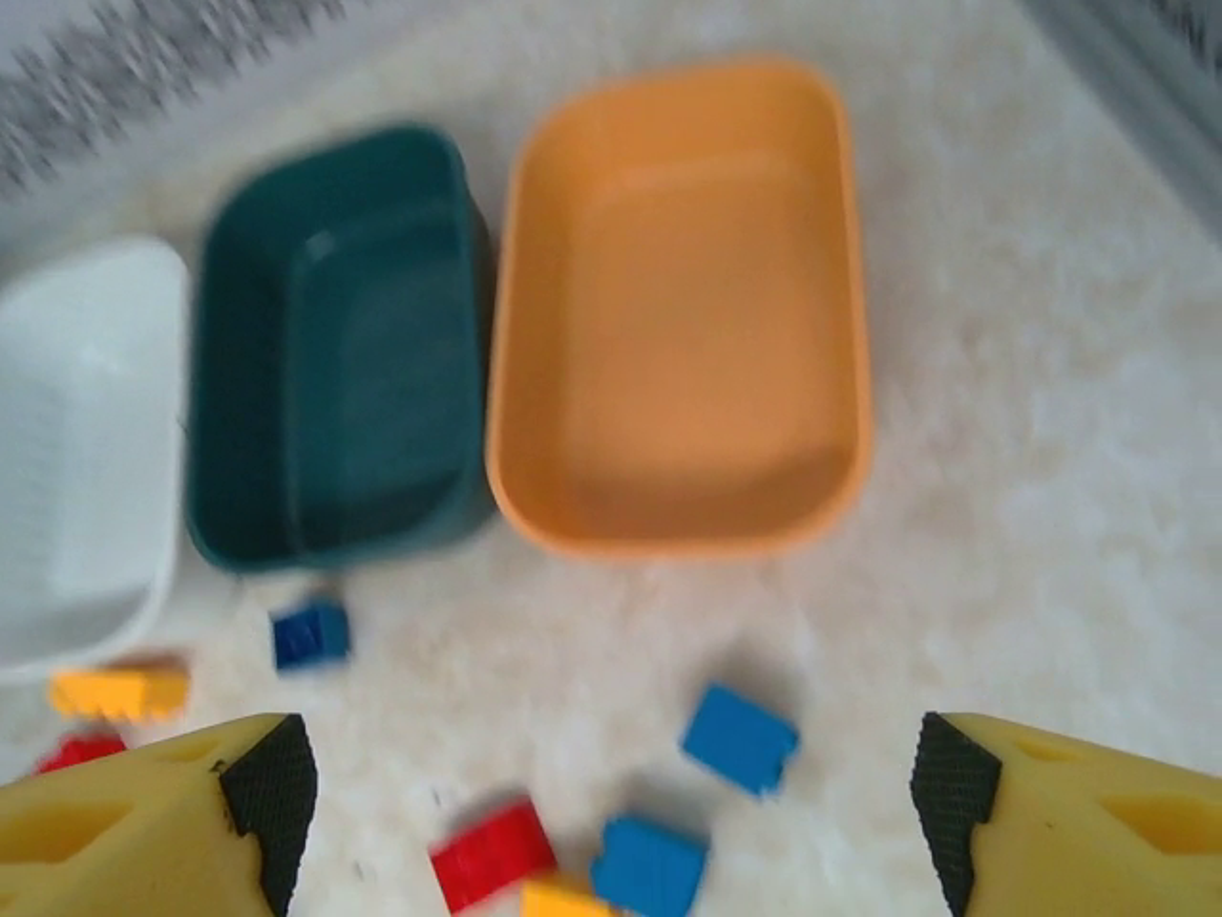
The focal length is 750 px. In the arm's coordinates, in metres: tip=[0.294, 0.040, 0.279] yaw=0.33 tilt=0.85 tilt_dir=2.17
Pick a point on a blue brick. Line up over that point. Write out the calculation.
Blue brick: pixel (745, 744)
Where the gripper would land: (782, 748)
Gap right in the image ≈ -0.014 m
Gap up in the image ≈ 0.002 m
Image right, in the arm's axes = (cos(yaw), sin(yaw)) = (cos(0.33), sin(0.33)) = (0.946, 0.324)
Image up, in the arm's axes = (-sin(yaw), cos(yaw)) = (-0.324, 0.946)
Move = gap right * image right + gap up * image up = -0.014 * (0.946, 0.324) + 0.002 * (-0.324, 0.946) = (-0.014, -0.003) m
New position = tip + move = (0.294, 0.040) + (-0.014, -0.003) = (0.280, 0.037) m
Length of the move = sqrt((-0.014)^2 + (-0.003)^2) = 0.014 m
Lined up before moving (within 0.02 m)? 0.014 < 0.02, so yes
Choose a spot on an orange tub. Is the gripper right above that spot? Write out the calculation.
Orange tub: pixel (680, 402)
Where the gripper would land: (782, 748)
Gap right in the image ≈ -0.039 m
Gap up in the image ≈ 0.168 m
Image right, in the arm's axes = (cos(yaw), sin(yaw)) = (cos(0.33), sin(0.33)) = (0.946, 0.324)
Image up, in the arm's axes = (-sin(yaw), cos(yaw)) = (-0.324, 0.946)
Move = gap right * image right + gap up * image up = -0.039 * (0.946, 0.324) + 0.168 * (-0.324, 0.946) = (-0.091, 0.146) m
New position = tip + move = (0.294, 0.040) + (-0.091, 0.146) = (0.203, 0.186) m
Length of the move = sqrt((-0.091)^2 + 0.146^2) = 0.172 m
Lined up (within 0.02 m)? 0.172 >= 0.02, so no
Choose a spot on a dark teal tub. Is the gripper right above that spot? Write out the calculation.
Dark teal tub: pixel (346, 304)
Where the gripper would land: (782, 748)
Gap right in the image ≈ -0.245 m
Gap up in the image ≈ 0.260 m
Image right, in the arm's axes = (cos(yaw), sin(yaw)) = (cos(0.33), sin(0.33)) = (0.946, 0.324)
Image up, in the arm's axes = (-sin(yaw), cos(yaw)) = (-0.324, 0.946)
Move = gap right * image right + gap up * image up = -0.245 * (0.946, 0.324) + 0.260 * (-0.324, 0.946) = (-0.316, 0.167) m
New position = tip + move = (0.294, 0.040) + (-0.316, 0.167) = (-0.022, 0.207) m
Length of the move = sqrt((-0.316)^2 + 0.167^2) = 0.357 m
Lined up (within 0.02 m)? 0.357 >= 0.02, so no
